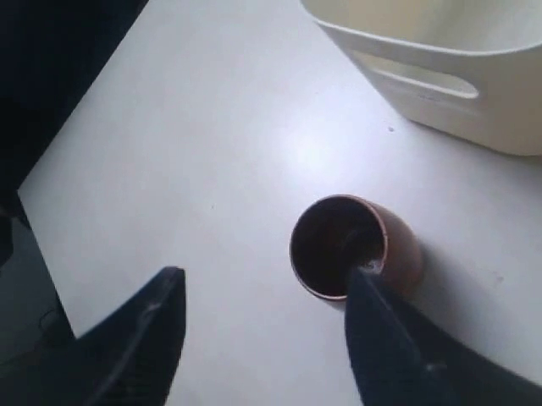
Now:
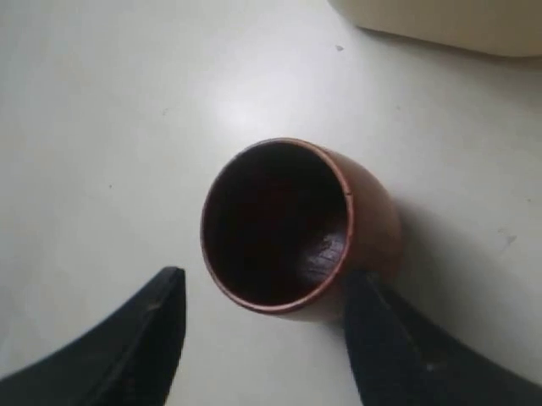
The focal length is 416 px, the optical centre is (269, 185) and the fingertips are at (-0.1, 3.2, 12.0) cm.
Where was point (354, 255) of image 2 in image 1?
[386, 272]
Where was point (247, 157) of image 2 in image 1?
[322, 204]
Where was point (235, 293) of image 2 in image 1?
[309, 286]
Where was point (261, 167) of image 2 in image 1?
[330, 210]
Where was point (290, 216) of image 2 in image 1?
[345, 244]
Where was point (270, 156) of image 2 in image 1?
[337, 205]
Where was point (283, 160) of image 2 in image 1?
[345, 208]
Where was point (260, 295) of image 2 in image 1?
[322, 289]
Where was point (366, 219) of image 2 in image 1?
[396, 252]
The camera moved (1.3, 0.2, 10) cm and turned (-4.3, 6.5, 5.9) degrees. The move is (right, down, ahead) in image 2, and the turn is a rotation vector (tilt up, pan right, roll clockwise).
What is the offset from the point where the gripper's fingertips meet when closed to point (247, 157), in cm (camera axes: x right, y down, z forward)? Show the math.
Match in image 1: (322, 204)
Lens distortion: small
Without the rotation = (322, 204) rotated by (4.3, -6.5, -5.9) degrees = (275, 170)
Disparity in x = 275 - 247 = 28 px
Pixels from centre = 275 - 269 = 6 px
Depth = (focal length * move right - pixels from centre * move ahead) / disparity = (416 * 1.3 - 6 * 10) / 28 = (540.8 - 60) / 28 = 480.8 / 28 = 17.2 cm
Right of the camera = (x - centre x) * depth / focal length = (247 - 269) * 17.2 / 416 = -0.9 cm
Down from the camera = (y - centre y) * depth / focal length = (157 - 185) * 17.2 / 416 = -1.2 cm
From the fingertips = (right, down, depth) - fingertips = (-0.9, -1.2, 17.2) - (-0.1, 3.2, 12.0) = (-0.8, -4.4, 5.2) cm
Between the fingers? no
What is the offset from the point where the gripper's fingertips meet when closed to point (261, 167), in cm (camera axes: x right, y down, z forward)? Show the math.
Match in image 1: (330, 210)
Lens distortion: small
Without the rotation = (330, 210) rotated by (4.3, -6.5, -5.9) degrees = (283, 175)
Disparity in x = 283 - 261 = 22 px
Pixels from centre = 283 - 269 = 14 px
Depth = (focal length * move right - pixels from centre * move ahead) / disparity = (416 * 1.3 - 14 * 10) / 22 = (540.8 - 140) / 22 = 400.8 / 22 = 18.2 cm
Right of the camera = (x - centre x) * depth / focal length = (261 - 269) * 18.2 / 416 = -0.3 cm
Down from the camera = (y - centre y) * depth / focal length = (167 - 185) * 18.2 / 416 = -0.8 cm
From the fingertips = (right, down, depth) - fingertips = (-0.3, -0.8, 18.2) - (-0.1, 3.2, 12.0) = (-0.2, -4.0, 6.2) cm
Between the fingers? no
